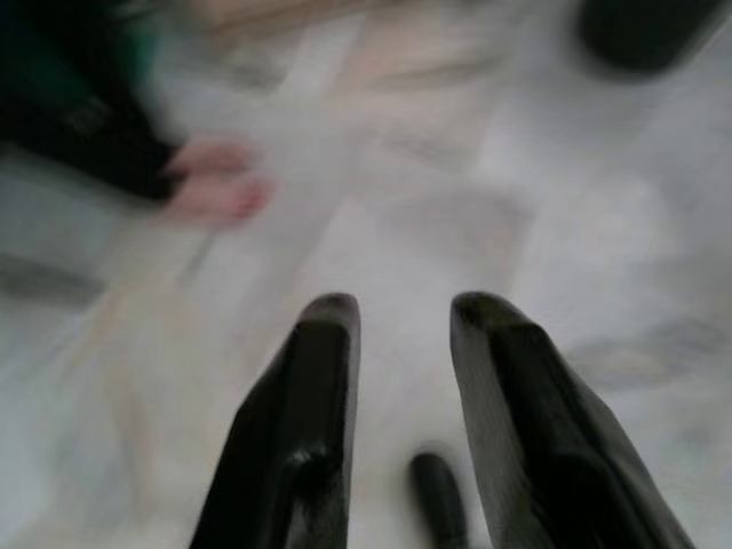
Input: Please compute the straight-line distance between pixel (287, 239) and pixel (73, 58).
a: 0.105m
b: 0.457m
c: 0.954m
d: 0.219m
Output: b
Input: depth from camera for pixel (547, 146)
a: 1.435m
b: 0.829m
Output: b
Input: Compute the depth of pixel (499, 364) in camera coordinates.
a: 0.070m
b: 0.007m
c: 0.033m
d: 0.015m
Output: a
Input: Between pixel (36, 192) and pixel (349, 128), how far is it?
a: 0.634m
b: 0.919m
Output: a
